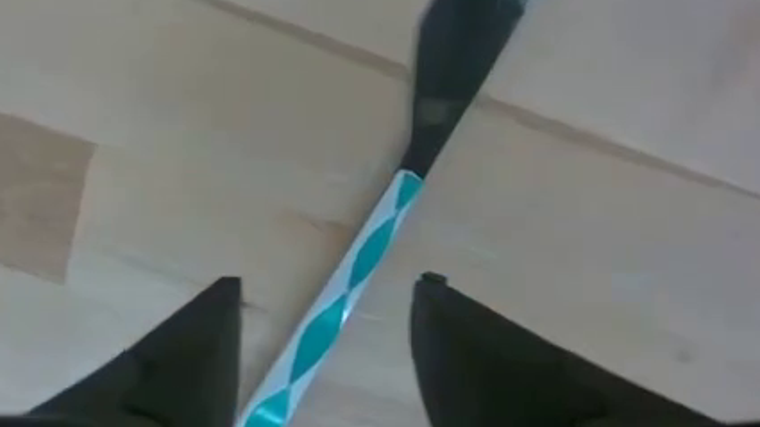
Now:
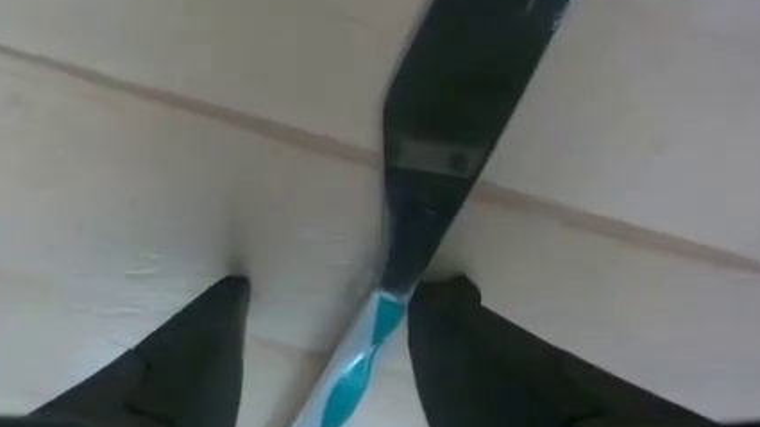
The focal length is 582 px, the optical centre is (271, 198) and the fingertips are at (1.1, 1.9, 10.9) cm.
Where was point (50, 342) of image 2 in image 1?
[138, 208]
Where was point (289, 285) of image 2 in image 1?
[327, 166]
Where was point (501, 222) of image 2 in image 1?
[492, 124]
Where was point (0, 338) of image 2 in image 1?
[93, 206]
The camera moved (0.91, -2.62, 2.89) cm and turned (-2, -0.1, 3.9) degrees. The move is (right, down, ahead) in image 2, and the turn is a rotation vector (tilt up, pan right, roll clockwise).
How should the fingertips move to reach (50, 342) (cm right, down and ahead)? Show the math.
Same point in image 1: (138, 208)
Lens distortion: small
Corrected for the turn = (138, 208) rotated by (2, 0.1, -3.9) degrees = (139, 197)
Parallax in y = 197 − 342 = -145 px
Pixels from centre = 197 − 198 = -1 px
Depth = (focal length × move down − pixels from centre × move ahead) ÷ parallax = (582 × (-2.62) − (-1) × 2.89) ÷ (-145) = (-1524.84 − (-2.89)) ÷ (-145) = -1521.95 ÷ (-145) = 10.5 cm
Right of the camera = (x − centre x) × depth ÷ focal length = (50 − 271) × 10.5 ÷ 582 = -4.0 cm
Down from the camera = (y − centre y) × depth ÷ focal length = (342 − 198) × 10.5 ÷ 582 = 2.6 cm
Offset = (right, down, depth) − fingertips = (-4.0, 2.6, 10.5) − (1.1, 1.9, 10.9) = (-5.1, 0.7, -0.4) cm
Between the fingers? no
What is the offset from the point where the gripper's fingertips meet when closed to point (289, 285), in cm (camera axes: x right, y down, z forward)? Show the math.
Same point in image 1: (327, 166)
Lens distortion: small
Corrected for the turn = (327, 166) rotated by (2, 0.1, -3.9) degrees = (325, 142)
Parallax in y = 142 − 285 = -143 px
Pixels from centre = 142 − 198 = -56 px
Depth = (focal length × move down − pixels from centre × move ahead) ÷ parallax = (582 × (-2.62) − (-56) × 2.89) ÷ (-143) = (-1524.84 − (-161.84)) ÷ (-143) = -1363 ÷ (-143) = 9.5 cm
Right of the camera = (x − centre x) × depth ÷ focal length = (289 − 271) × 9.5 ÷ 582 = 0.3 cm
Down from the camera = (y − centre y) × depth ÷ focal length = (285 − 198) × 9.5 ÷ 582 = 1.4 cm
Offset = (right, down, depth) − fingertips = (0.3, 1.4, 9.5) − (1.1, 1.9, 10.9) = (-0.8, -0.5, -1.4) cm
Between the fingers? yes
